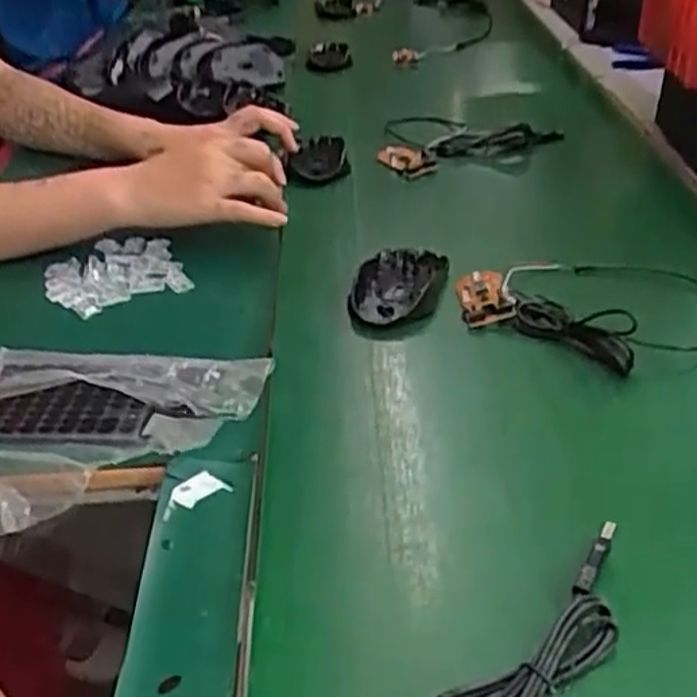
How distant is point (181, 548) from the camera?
43.5 centimetres

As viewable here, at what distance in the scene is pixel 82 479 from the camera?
0.485 m

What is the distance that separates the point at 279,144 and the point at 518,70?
0.605 meters

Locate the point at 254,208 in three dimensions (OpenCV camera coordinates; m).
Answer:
(-0.078, -0.116, 0.698)

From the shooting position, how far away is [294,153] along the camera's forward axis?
899 millimetres

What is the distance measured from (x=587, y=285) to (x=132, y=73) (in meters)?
0.694

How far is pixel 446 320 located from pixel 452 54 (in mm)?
806

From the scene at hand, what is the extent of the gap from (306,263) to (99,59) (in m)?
0.573

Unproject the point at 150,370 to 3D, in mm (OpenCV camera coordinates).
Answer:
(-130, 15, 554)

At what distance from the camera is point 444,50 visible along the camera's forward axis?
1351 mm

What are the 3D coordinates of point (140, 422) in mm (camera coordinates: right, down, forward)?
(-127, 46, 513)

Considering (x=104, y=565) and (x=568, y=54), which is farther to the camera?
(x=568, y=54)

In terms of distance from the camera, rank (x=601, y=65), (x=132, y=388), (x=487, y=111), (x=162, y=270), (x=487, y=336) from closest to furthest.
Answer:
1. (x=132, y=388)
2. (x=487, y=336)
3. (x=162, y=270)
4. (x=487, y=111)
5. (x=601, y=65)

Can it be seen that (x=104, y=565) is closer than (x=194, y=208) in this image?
Yes

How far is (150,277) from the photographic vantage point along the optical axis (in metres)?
0.685

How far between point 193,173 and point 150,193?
0.049 m

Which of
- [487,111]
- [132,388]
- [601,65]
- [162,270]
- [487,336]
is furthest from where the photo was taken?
[601,65]

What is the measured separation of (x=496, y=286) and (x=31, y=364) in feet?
1.120

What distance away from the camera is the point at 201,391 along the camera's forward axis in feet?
1.764

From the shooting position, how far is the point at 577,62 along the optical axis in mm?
1312

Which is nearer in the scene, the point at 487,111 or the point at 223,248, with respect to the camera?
the point at 223,248

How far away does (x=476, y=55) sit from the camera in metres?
1.331

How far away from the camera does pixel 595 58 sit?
1.264 meters
